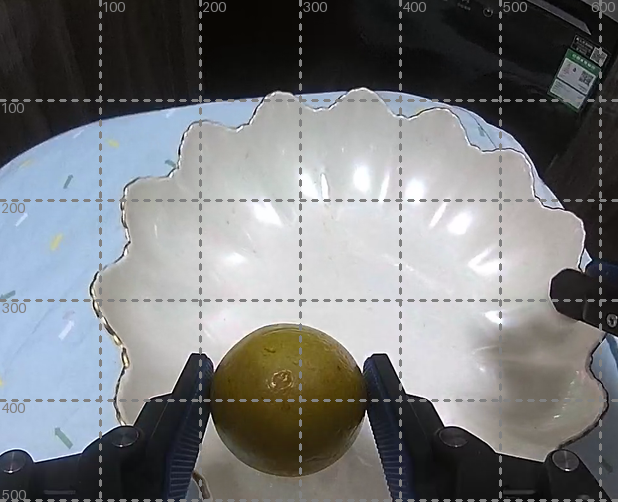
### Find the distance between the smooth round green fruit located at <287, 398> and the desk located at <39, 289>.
22.8 cm

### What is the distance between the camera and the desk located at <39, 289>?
22.6 cm

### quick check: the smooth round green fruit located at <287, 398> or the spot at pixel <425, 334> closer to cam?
the smooth round green fruit located at <287, 398>

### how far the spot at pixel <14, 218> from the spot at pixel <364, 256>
28.2 cm

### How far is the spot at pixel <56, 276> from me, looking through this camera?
23.3 cm

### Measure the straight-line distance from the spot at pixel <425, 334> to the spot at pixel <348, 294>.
5.5 cm

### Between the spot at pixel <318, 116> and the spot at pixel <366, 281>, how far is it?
11.9 cm

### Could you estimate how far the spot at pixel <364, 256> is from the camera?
26.2 cm

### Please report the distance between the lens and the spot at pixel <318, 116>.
26.6 cm

